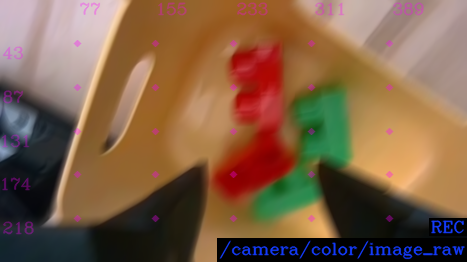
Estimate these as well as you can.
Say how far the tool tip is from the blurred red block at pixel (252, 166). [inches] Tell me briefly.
3.6 in.

